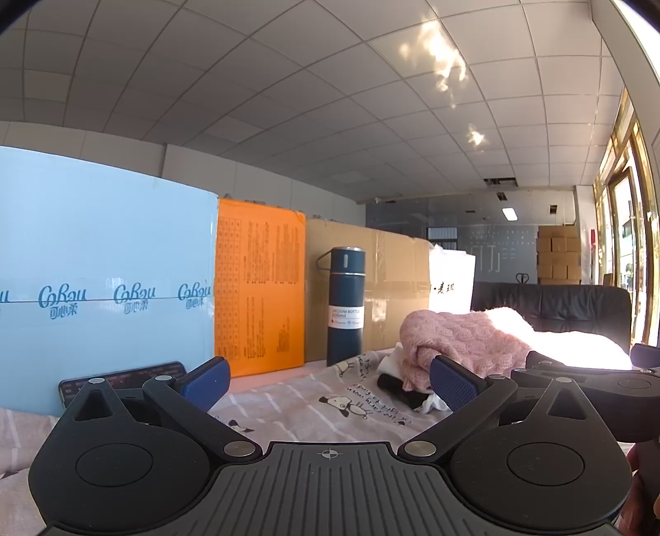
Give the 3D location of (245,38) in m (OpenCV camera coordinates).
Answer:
(-0.632, -1.801, 1.663)

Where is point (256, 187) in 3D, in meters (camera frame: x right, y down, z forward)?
(-1.170, -1.494, 4.562)

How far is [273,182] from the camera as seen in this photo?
480.2cm

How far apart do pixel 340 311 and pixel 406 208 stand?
594.5cm

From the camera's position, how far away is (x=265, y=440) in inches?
9.77

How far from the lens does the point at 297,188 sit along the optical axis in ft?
17.074

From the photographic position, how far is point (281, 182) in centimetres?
492.0

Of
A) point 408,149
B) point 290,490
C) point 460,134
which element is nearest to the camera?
point 290,490

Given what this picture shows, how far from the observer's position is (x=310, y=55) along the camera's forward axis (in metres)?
1.943

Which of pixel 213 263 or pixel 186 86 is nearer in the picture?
pixel 213 263

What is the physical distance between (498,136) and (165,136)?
4052 mm

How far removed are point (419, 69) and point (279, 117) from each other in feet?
5.299

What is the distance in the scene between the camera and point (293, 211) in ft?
1.767

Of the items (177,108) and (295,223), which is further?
(177,108)

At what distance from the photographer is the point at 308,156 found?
13.601 feet

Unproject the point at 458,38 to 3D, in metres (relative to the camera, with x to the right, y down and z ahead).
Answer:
(0.904, -1.747, 1.540)

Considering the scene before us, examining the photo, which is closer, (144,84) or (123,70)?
(123,70)

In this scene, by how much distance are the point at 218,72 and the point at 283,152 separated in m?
1.933

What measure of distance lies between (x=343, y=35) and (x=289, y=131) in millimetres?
1759

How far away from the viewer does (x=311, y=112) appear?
9.484 feet

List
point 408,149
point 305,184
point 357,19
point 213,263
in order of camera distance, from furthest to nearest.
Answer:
point 305,184 > point 408,149 > point 357,19 > point 213,263

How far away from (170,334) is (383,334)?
499 millimetres

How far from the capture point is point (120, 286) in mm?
265
